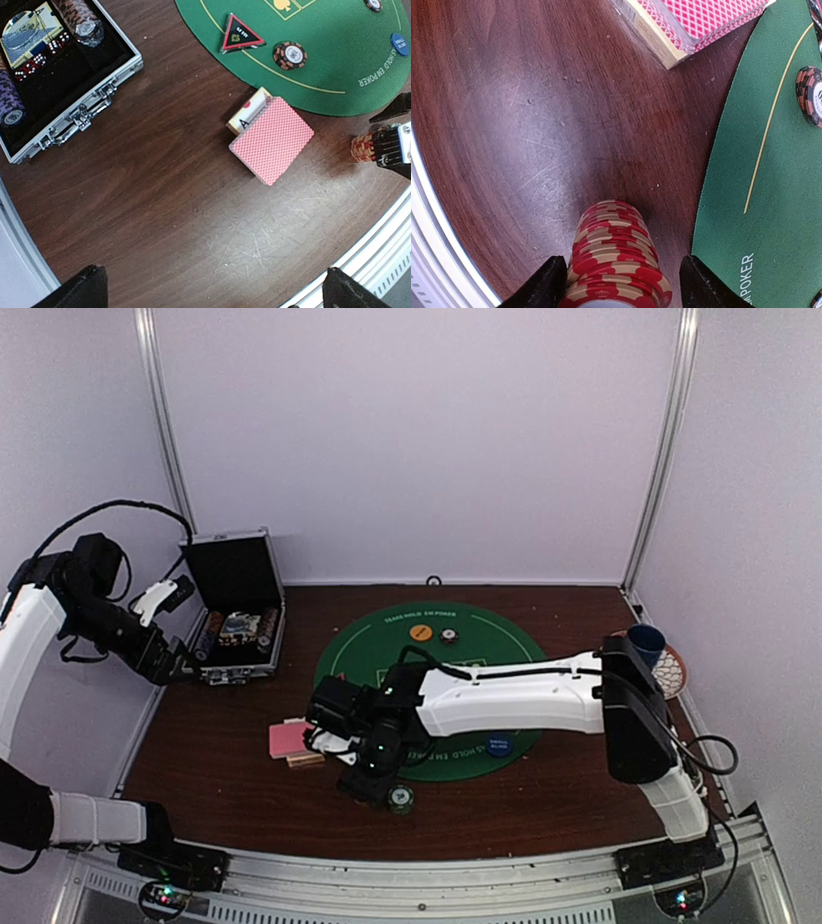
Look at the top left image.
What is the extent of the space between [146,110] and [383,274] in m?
0.443

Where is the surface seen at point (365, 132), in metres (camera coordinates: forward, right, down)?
(0.353, 0.245, -0.032)

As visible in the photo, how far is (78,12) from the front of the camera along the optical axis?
28.1 cm

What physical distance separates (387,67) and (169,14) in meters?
0.375

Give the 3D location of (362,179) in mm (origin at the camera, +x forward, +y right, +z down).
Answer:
(346, 234, 39)

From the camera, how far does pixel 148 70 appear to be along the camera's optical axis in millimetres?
327

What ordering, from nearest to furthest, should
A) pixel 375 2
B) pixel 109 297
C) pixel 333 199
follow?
pixel 109 297 < pixel 333 199 < pixel 375 2

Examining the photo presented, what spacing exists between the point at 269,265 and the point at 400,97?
0.880 ft

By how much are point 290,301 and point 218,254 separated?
5.13 inches

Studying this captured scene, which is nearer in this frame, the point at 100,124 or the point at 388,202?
the point at 100,124

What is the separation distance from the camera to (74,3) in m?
0.282

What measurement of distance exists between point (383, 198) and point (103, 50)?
0.460 meters

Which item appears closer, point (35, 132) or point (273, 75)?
point (35, 132)

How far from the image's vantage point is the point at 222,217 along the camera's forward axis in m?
0.320

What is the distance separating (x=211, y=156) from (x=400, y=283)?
40.0cm

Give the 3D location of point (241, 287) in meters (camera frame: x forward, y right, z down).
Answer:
(0.314, 0.045, 0.174)

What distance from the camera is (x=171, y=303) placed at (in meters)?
0.303

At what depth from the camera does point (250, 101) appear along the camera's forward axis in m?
0.317

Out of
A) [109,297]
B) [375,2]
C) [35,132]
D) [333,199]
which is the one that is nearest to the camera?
[35,132]

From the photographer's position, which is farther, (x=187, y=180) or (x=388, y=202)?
(x=388, y=202)

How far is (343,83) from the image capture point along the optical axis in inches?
13.96

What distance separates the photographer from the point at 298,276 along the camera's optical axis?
0.322 metres

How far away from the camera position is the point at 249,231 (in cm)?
32.2
